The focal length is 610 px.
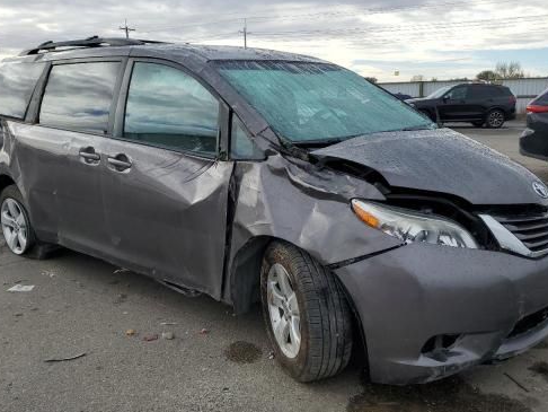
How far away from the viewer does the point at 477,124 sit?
23.4 m

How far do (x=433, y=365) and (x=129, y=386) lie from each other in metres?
1.55

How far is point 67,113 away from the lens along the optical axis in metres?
4.52

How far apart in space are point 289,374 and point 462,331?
958 millimetres

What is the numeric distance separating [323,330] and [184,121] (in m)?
1.52

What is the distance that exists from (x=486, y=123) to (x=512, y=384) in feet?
70.6

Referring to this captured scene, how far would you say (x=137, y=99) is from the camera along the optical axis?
3950 mm

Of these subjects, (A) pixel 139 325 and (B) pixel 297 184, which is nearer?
(B) pixel 297 184

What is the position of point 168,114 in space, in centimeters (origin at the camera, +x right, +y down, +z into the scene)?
(-64, -56, 372)

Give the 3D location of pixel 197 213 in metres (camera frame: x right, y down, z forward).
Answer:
(-0.43, 0.04, 3.41)

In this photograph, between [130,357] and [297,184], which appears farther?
[130,357]

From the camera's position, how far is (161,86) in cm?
380

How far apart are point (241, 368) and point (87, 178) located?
176 cm

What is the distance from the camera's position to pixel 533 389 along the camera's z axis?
3036 millimetres

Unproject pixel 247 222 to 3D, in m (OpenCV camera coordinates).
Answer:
(-0.14, 0.09, 3.13)

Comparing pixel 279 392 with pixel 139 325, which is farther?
pixel 139 325

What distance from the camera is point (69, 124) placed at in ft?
14.6

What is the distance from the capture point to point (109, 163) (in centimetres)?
397

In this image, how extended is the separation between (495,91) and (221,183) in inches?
862

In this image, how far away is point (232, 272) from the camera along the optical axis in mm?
3293

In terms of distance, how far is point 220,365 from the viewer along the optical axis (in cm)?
339
